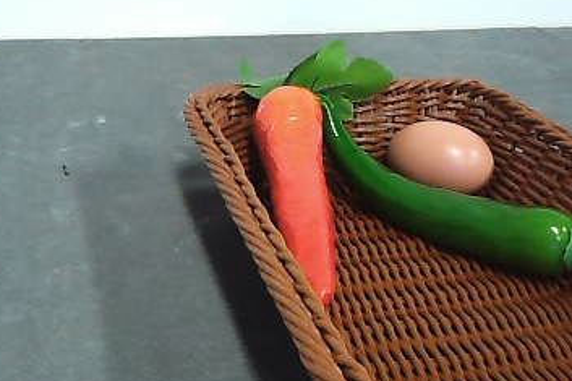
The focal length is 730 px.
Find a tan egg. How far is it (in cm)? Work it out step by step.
Pixel: (441, 154)
Edges: (390, 141), (492, 167)
Apparent size = sqrt((492 - 390)^2 + (167 - 141)^2) = 105 px
True size: about 5.8 cm
Distance from the camera = focal length * true size / apparent size = 730 * 5.8 / 105 = 40.3 cm
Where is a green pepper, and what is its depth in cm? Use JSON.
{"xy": [451, 218], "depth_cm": 37.1}
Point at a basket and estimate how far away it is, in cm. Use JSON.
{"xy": [475, 347], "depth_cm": 31.9}
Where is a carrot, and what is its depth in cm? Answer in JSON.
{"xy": [300, 184], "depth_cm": 36.6}
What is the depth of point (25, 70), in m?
0.634
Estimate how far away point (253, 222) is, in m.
0.299
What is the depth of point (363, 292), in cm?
35.0
